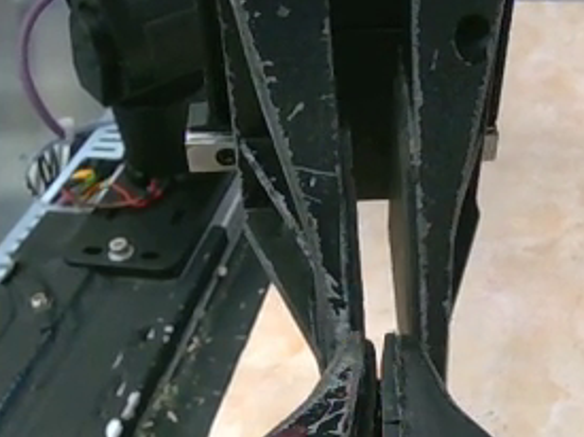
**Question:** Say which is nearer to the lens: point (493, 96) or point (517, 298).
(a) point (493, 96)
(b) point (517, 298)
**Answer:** (a) point (493, 96)

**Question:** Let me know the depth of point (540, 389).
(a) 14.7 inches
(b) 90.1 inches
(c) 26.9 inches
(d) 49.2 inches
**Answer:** (a) 14.7 inches

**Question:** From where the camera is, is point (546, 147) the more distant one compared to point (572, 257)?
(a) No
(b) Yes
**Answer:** (b) Yes

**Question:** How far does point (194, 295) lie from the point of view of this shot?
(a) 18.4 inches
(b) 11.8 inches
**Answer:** (a) 18.4 inches

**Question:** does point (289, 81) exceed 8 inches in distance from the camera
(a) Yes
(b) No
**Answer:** (b) No

